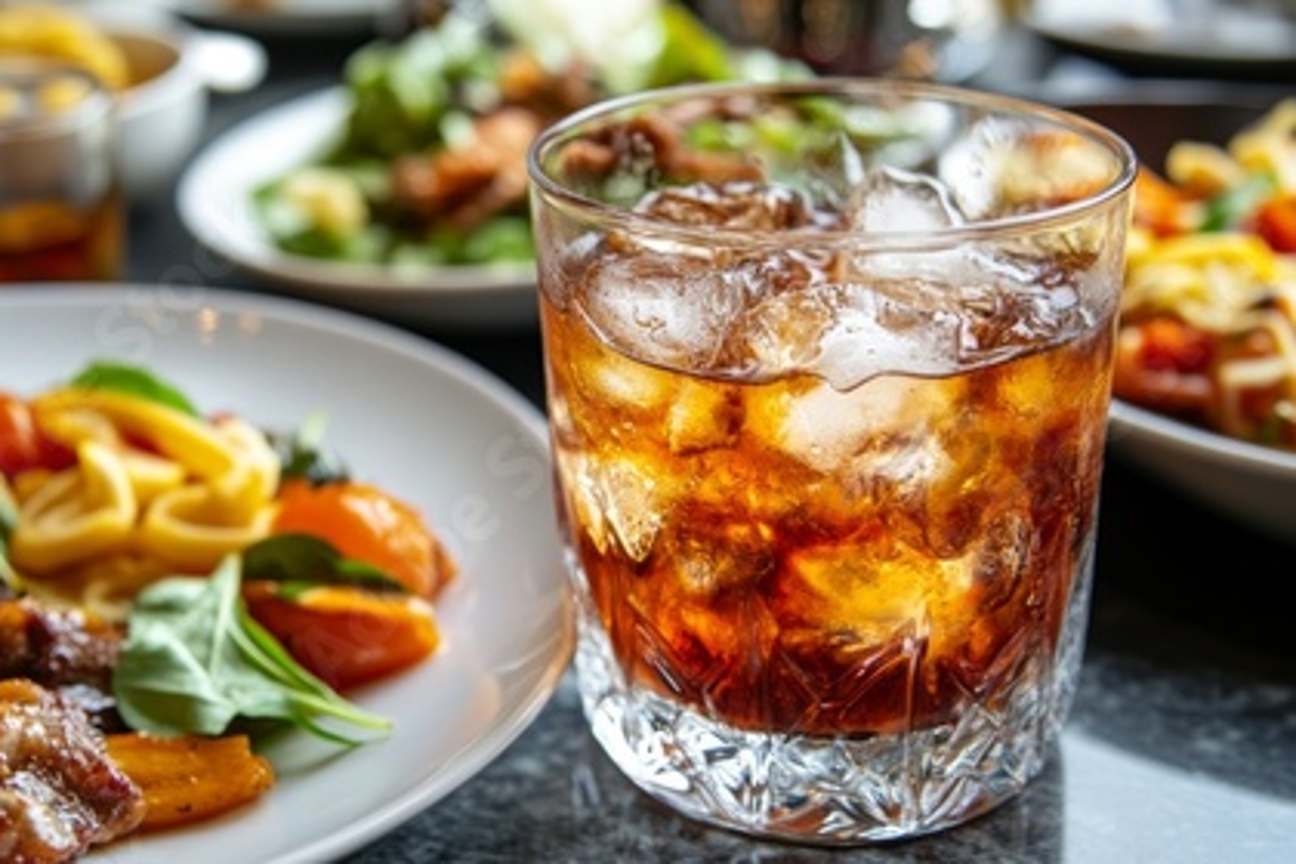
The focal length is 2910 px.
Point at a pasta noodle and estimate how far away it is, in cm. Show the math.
Location: (140, 492)
Endpoints: (20, 513), (279, 467)
Apparent size = sqrt((279 - 20)^2 + (513 - 467)^2) = 263 px
Physical size: about 4.2 cm
Distance = focal length * physical size / apparent size = 2910 * 4.2 / 263 = 46.5 cm
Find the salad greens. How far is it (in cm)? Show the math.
Location: (220, 668)
Endpoints: (128, 624), (387, 729)
Apparent size = sqrt((387 - 128)^2 + (729 - 624)^2) = 279 px
Physical size: about 3.9 cm
Distance = focal length * physical size / apparent size = 2910 * 3.9 / 279 = 40.7 cm
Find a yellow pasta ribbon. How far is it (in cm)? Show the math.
Location: (143, 427)
Endpoints: (35, 399), (236, 458)
Apparent size = sqrt((236 - 35)^2 + (458 - 399)^2) = 209 px
Physical size: about 3.4 cm
Distance = focal length * physical size / apparent size = 2910 * 3.4 / 209 = 47.3 cm
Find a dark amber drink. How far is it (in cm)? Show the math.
Location: (828, 439)
Endpoints: (828, 87), (828, 840)
Apparent size = 840 - 87 = 753 px
Physical size: about 9.8 cm
Distance = focal length * physical size / apparent size = 2910 * 9.8 / 753 = 37.9 cm
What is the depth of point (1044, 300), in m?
0.371
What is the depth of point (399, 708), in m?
0.412
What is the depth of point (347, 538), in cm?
44.0
